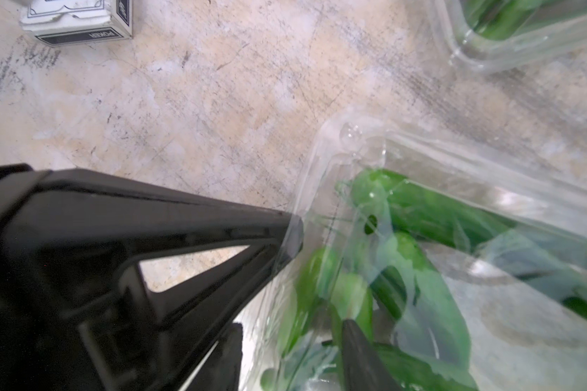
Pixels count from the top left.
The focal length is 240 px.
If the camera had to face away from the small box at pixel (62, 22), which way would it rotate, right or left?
right

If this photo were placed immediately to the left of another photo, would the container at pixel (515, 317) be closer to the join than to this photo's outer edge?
yes

